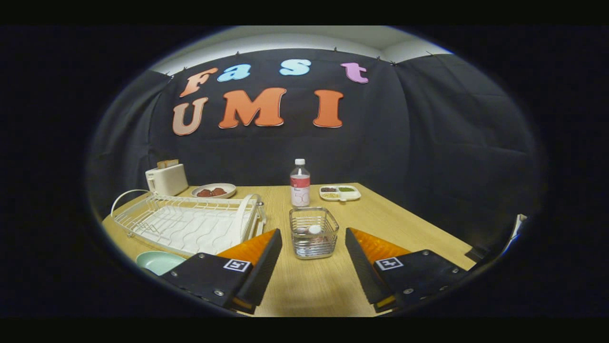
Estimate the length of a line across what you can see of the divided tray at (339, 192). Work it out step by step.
Actual size ~ 16.2 cm
Opposite edges: (319, 193), (360, 193)
Apparent size = 360 - 319 = 41 px
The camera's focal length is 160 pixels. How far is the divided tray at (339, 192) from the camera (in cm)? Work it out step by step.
Depth = focal length * actual size / apparent size = 160 * 16.2 / 41 = 63.2 cm
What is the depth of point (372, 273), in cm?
6.3
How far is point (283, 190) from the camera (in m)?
0.67
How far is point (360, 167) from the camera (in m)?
0.80
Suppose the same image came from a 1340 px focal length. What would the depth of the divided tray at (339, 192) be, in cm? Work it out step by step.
Depth = focal length * actual size / apparent size = 1340 * 16.2 / 41 = 529.5 cm
